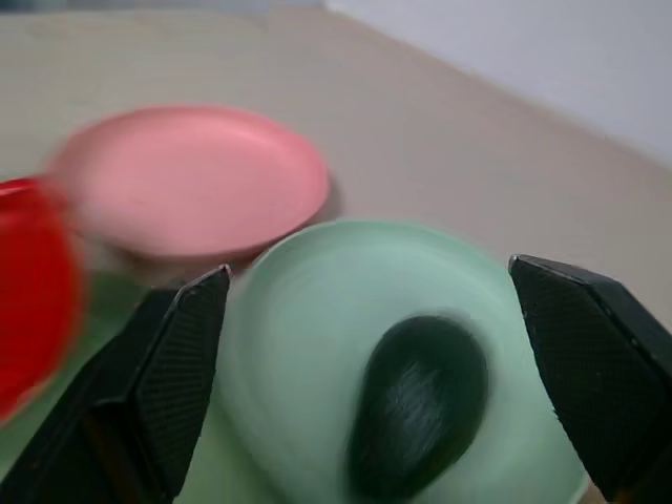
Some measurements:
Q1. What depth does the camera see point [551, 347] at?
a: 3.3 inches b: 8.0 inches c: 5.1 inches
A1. a: 3.3 inches

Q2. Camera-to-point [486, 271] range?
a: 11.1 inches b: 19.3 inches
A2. a: 11.1 inches

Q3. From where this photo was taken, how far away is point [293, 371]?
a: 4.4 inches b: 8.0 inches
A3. b: 8.0 inches

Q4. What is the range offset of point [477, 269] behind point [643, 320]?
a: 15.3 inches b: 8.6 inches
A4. b: 8.6 inches

